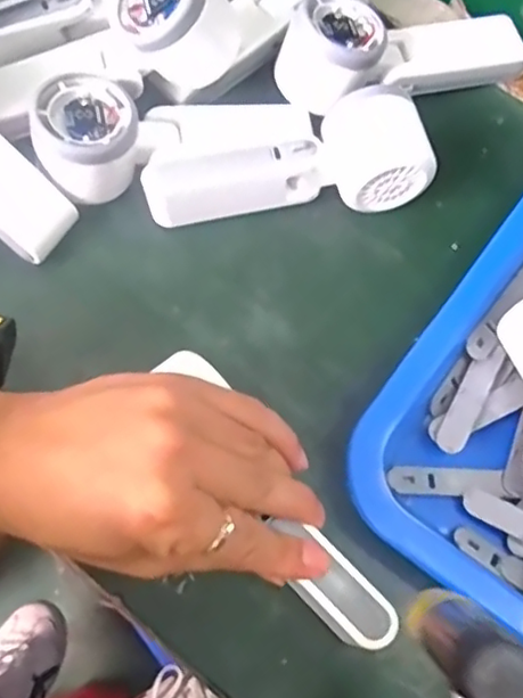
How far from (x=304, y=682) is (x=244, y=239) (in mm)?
245

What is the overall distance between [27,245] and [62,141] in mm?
62

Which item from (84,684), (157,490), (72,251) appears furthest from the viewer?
(84,684)

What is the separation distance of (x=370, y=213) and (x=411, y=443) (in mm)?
147

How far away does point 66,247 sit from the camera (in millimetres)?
419

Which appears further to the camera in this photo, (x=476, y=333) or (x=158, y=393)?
(x=476, y=333)

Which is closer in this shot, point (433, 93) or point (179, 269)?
point (179, 269)

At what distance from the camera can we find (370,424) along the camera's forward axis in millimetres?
336

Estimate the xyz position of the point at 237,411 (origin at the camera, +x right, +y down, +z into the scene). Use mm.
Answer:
(-10, 27, 290)

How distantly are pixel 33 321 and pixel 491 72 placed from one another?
0.337m

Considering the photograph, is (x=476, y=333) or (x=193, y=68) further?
(x=193, y=68)

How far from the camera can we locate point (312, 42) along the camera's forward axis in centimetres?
40.5

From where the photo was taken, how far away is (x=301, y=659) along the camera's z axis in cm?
32.7

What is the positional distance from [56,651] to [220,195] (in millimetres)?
727

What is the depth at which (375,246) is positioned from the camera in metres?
0.419

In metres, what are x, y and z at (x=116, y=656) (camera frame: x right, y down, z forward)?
(-0.219, 0.466, 1.040)

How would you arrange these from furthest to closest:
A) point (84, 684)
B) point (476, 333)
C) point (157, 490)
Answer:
1. point (84, 684)
2. point (476, 333)
3. point (157, 490)

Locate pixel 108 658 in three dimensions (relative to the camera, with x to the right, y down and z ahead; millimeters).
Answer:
(-230, 468, 1037)

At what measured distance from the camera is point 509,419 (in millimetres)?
369

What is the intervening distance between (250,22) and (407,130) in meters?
0.146

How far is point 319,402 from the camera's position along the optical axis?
0.380 m

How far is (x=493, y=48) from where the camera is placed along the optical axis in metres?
0.452

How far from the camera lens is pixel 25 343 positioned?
0.395 meters
